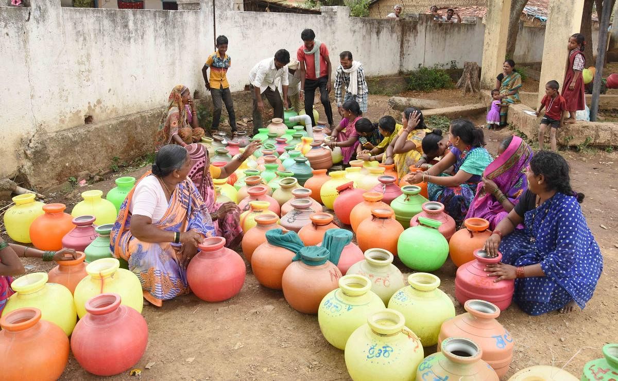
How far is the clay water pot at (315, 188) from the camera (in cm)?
514.8
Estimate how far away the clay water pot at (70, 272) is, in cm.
304.9
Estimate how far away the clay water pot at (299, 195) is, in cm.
421.9
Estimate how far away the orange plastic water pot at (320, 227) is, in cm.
365.2
